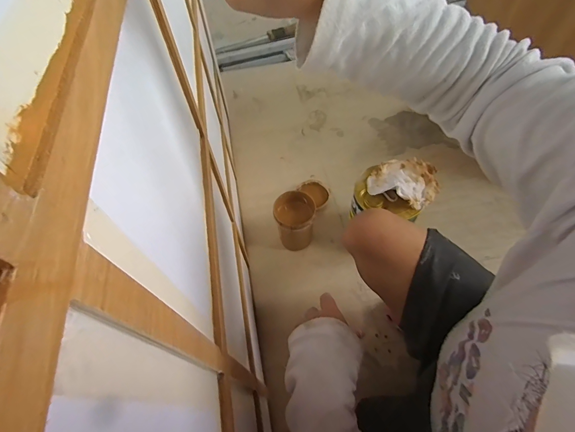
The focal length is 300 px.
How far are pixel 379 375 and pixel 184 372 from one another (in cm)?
63.8

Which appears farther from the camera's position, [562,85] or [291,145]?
[291,145]

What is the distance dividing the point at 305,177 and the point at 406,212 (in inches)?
16.17

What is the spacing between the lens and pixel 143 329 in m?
0.133

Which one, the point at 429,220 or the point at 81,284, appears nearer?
the point at 81,284

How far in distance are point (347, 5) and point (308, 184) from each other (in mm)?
762

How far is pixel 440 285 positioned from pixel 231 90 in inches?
45.22

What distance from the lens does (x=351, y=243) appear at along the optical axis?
54.2 cm

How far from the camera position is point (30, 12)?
11.2 cm

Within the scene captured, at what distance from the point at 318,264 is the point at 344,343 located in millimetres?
502

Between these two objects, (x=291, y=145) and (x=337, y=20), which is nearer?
(x=337, y=20)

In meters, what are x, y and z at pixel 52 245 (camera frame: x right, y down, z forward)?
(-0.067, 0.009, 0.087)

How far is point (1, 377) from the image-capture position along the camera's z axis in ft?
0.209

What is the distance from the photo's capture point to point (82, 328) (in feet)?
0.334

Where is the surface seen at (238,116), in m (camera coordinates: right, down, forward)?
(-0.195, -0.396, 1.204)

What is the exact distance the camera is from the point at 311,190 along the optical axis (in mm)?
984

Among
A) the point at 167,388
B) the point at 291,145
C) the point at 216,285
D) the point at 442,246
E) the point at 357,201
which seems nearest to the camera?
the point at 167,388

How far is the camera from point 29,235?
3.12 inches

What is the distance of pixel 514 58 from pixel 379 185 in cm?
44.2

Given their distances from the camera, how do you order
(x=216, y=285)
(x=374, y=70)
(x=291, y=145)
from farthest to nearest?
(x=291, y=145), (x=216, y=285), (x=374, y=70)

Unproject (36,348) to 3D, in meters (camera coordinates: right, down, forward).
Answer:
(-0.062, 0.032, 0.075)

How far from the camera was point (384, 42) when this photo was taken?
10.27 inches

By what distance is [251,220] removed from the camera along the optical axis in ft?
3.060
